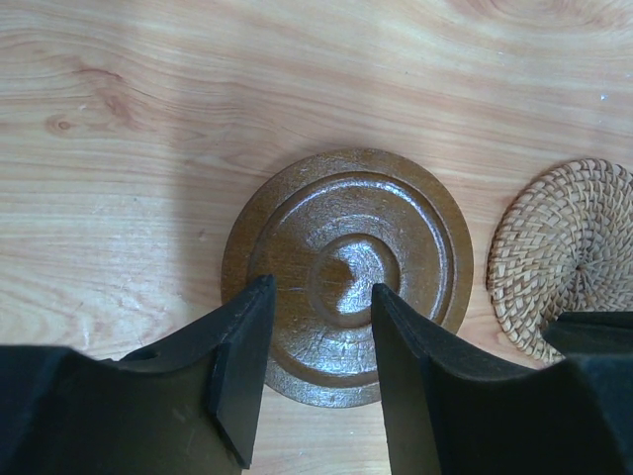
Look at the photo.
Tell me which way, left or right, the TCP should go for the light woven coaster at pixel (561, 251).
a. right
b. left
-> a
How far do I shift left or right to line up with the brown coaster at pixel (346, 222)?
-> 10 mm right
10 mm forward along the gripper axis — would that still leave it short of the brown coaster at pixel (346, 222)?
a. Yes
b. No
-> a
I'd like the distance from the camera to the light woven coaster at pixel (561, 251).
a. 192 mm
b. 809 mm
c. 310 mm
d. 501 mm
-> a
